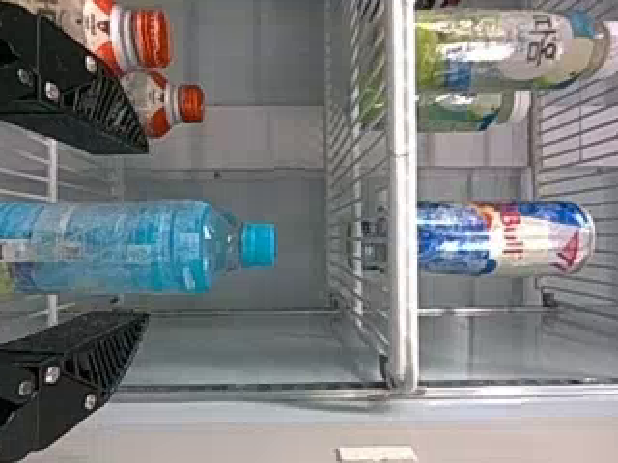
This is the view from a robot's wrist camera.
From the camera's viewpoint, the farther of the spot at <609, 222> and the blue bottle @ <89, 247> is the spot at <609, 222>.
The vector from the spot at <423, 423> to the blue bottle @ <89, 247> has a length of 22.2 centimetres.
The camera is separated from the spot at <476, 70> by 29.7 centimetres.
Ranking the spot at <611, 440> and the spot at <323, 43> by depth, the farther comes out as the spot at <323, 43>.
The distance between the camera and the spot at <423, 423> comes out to 22.6 centimetres.
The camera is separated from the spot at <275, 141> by 56.3 centimetres.
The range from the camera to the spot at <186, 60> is 56.6 centimetres.
